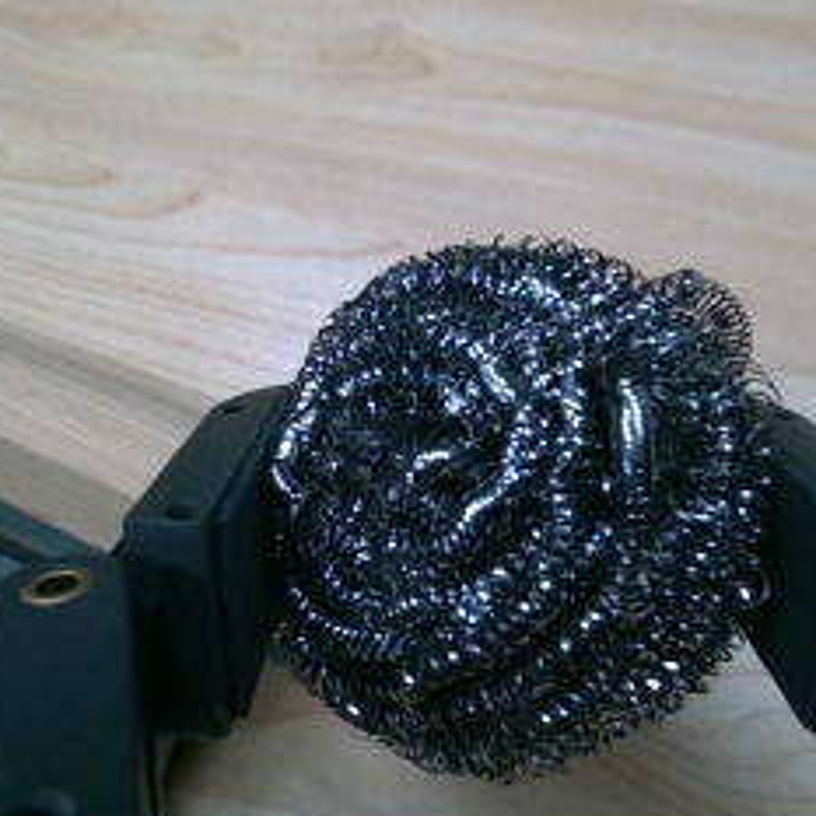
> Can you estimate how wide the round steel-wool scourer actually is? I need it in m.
0.052
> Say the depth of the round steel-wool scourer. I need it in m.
0.078
